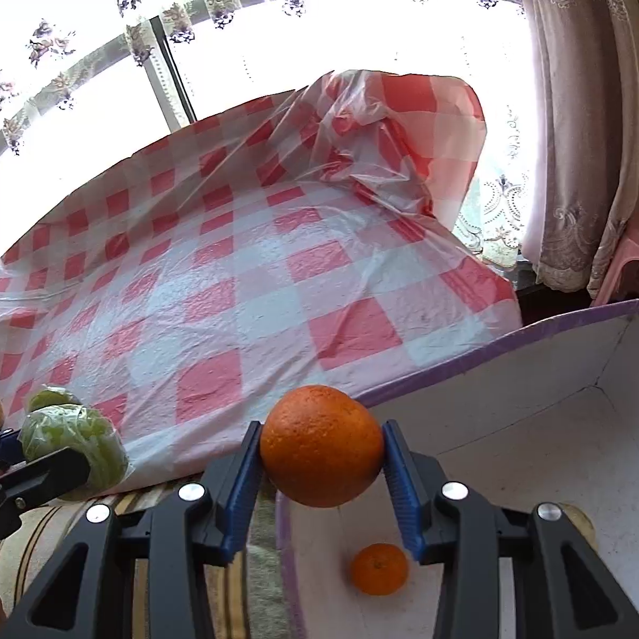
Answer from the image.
The real width of the orange seen at (321, 440) is roughly 0.041 m.
Taking depth into account, the purple-rimmed cardboard box seen at (598, 411) and the orange seen at (321, 440) are 0.308 m apart.
